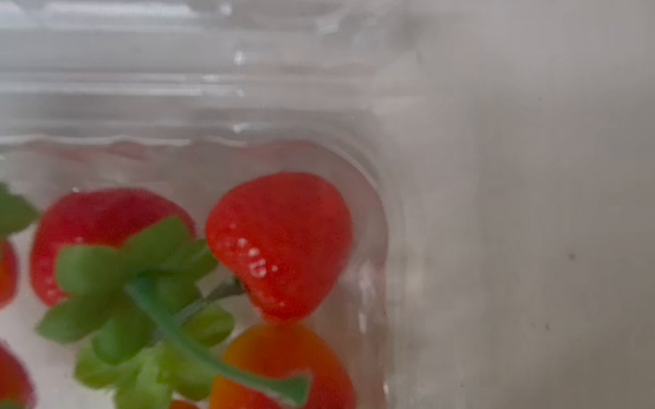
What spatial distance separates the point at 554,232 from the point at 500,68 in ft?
0.098

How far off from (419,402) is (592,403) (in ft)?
0.114

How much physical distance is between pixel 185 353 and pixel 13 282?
35 millimetres

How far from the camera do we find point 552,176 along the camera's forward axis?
10.0 centimetres

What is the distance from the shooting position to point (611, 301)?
9.8cm

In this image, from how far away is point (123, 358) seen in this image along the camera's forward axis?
0.097m

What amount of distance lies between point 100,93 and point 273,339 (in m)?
0.052

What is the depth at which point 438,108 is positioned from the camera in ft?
0.342

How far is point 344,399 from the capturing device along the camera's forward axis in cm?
9.6

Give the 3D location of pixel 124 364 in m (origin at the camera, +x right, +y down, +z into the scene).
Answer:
(-0.036, 0.028, 0.100)

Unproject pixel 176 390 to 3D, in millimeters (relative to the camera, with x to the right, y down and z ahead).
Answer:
(-27, 32, 98)

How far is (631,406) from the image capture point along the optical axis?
0.098 meters

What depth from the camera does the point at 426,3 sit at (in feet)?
0.342

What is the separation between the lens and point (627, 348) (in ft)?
0.321

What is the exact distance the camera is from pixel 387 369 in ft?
0.358

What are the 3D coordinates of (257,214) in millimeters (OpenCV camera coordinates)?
(-11, 2, 92)

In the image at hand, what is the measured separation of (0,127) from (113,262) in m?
0.034

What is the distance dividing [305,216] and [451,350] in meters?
0.041
